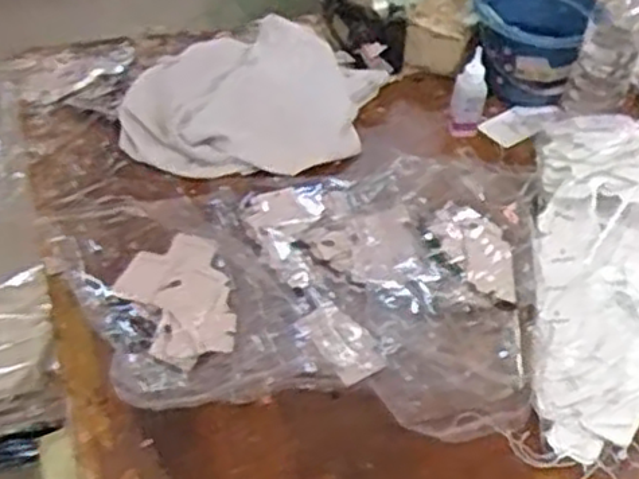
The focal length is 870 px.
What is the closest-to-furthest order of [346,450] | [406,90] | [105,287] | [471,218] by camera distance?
1. [346,450]
2. [105,287]
3. [471,218]
4. [406,90]

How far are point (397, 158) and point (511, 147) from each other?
7.29 inches

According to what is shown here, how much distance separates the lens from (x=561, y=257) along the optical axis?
3.333 feet

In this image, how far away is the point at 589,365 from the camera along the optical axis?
2.926 ft

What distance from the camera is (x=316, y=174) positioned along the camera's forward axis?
1.143m

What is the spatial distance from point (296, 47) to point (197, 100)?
0.697 feet

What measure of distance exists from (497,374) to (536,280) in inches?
4.58

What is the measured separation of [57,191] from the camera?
1.076 m

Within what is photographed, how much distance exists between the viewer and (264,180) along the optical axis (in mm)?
1134

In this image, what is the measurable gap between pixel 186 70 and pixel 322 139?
21.6 centimetres

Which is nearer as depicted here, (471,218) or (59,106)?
(471,218)

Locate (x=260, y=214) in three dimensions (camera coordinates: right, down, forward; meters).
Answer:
(-0.073, -0.031, 1.070)

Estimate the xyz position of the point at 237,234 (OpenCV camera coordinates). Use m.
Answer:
(-0.098, -0.006, 1.037)

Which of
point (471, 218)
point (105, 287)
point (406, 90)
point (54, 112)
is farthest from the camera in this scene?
point (406, 90)

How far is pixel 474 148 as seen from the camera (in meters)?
1.221

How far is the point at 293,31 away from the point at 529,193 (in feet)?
1.481

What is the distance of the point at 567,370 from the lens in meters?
0.899

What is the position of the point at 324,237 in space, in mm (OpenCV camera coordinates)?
(6, -2, 1048)

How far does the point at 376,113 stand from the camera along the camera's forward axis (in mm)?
1251

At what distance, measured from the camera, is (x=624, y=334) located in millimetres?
910

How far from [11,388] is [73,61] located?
1.877 feet

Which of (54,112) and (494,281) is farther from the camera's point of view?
(54,112)

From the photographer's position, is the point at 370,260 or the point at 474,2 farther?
the point at 474,2
